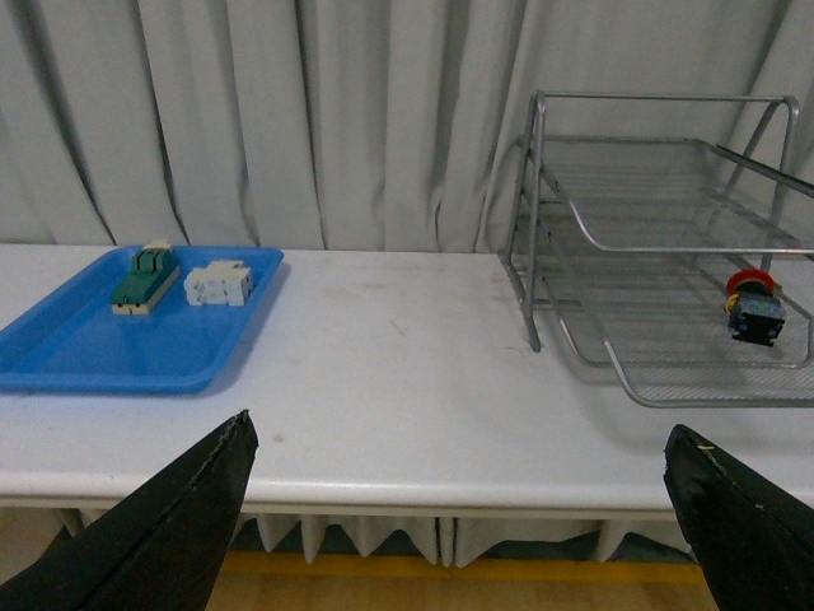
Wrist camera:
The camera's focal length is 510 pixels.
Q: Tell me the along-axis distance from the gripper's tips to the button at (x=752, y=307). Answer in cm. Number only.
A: 29.8
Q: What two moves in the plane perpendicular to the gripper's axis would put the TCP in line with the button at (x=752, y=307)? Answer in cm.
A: 28.8 right and 14.2 down
